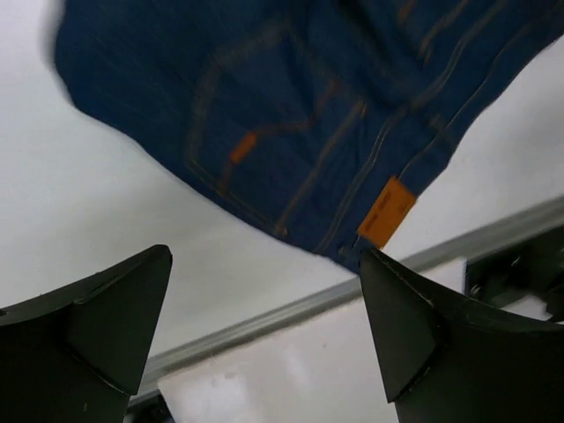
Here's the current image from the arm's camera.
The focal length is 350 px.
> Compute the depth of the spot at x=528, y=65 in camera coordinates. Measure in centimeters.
38.4 cm
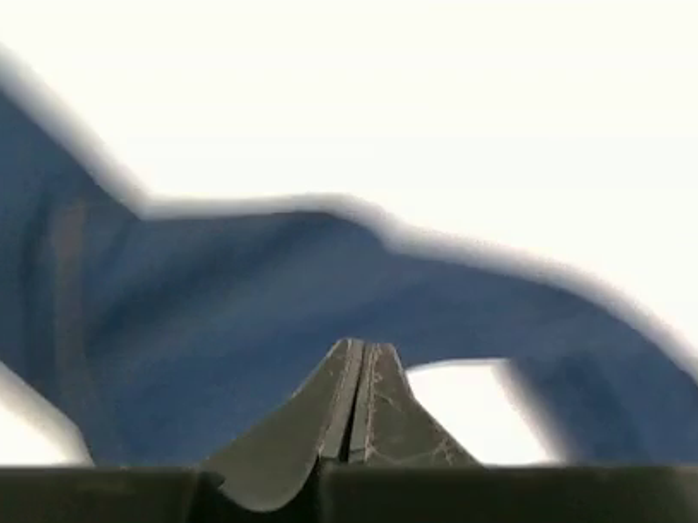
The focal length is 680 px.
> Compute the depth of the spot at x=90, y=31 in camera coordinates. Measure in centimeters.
31.0 cm
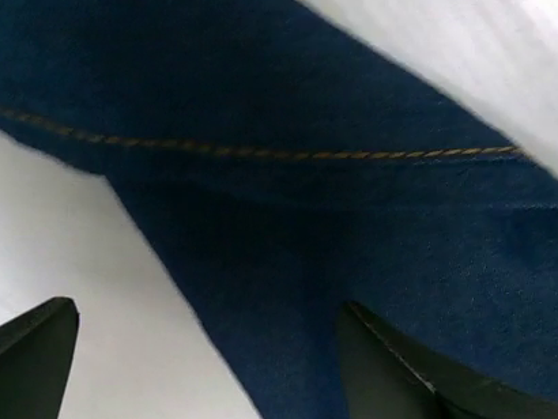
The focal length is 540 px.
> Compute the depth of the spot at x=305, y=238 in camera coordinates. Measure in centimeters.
17.0 cm
